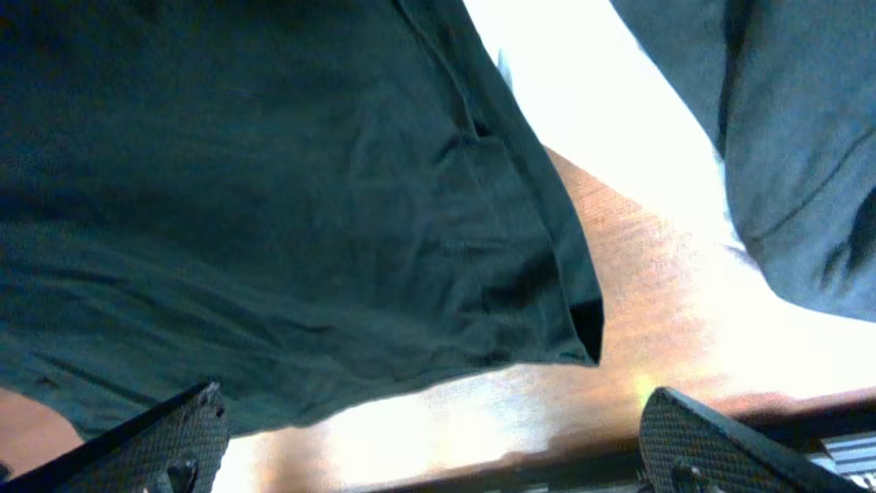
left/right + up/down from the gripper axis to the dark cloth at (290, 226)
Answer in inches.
Shift 3.1 in left and 0.8 in down.

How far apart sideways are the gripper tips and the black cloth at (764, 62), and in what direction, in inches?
Roughly 4.5 in right.

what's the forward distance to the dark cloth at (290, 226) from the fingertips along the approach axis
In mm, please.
Something like 154 mm.

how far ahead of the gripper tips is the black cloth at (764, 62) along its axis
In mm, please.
It's 93 mm.

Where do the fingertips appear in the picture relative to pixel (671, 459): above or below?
The fingertips appear above pixel (671, 459) in the picture.

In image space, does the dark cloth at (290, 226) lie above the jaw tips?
Yes.

